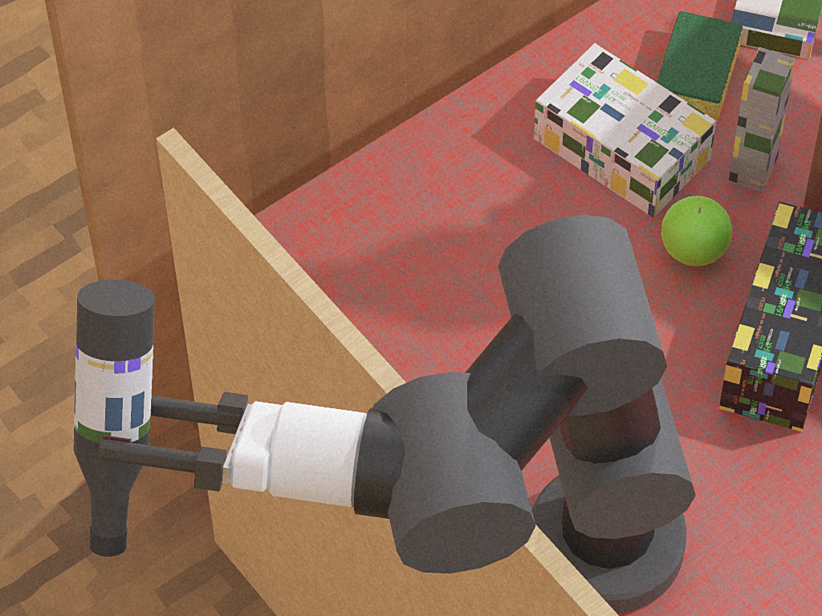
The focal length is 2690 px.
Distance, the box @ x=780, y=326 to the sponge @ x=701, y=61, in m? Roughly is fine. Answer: 0.4 metres
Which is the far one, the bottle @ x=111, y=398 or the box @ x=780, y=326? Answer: the box
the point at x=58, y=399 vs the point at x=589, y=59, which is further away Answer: the point at x=58, y=399
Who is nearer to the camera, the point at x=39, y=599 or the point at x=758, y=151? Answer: the point at x=758, y=151
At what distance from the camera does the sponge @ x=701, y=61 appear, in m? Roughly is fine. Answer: 2.7 metres
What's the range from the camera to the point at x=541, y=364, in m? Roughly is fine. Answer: 2.1 metres
